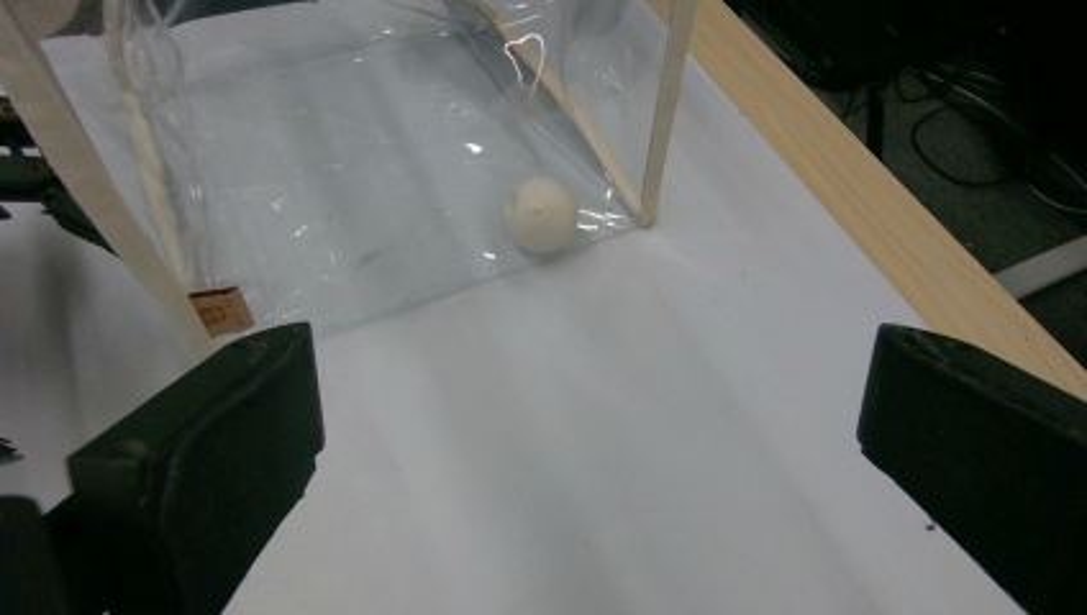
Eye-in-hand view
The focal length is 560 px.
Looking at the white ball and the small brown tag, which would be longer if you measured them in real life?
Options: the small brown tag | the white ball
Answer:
the white ball
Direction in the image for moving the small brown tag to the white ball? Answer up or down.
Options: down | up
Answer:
up
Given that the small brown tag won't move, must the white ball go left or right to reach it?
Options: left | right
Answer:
left
